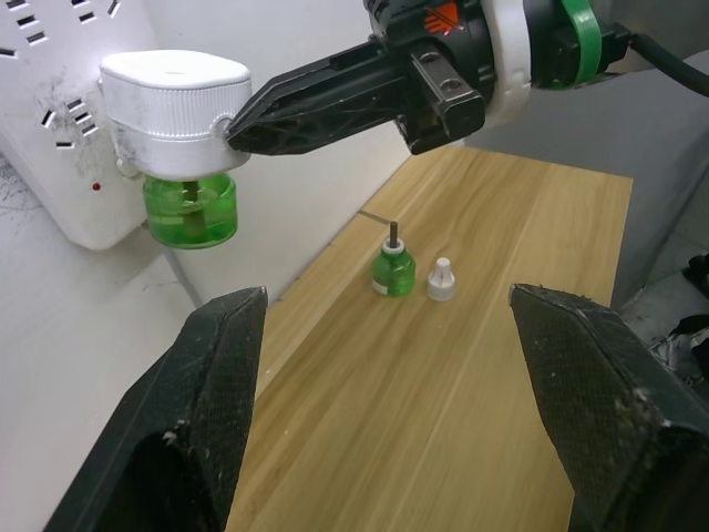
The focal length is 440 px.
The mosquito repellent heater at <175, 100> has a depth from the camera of 16.2 centimetres.
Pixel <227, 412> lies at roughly 7.0 centimetres from the camera.
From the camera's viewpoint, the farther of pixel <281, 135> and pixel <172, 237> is pixel <172, 237>.
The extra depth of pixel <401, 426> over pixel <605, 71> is 16.0 centimetres.
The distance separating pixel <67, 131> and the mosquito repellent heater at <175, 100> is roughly 6.2 centimetres.
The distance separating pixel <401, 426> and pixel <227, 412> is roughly 28.7 centimetres.
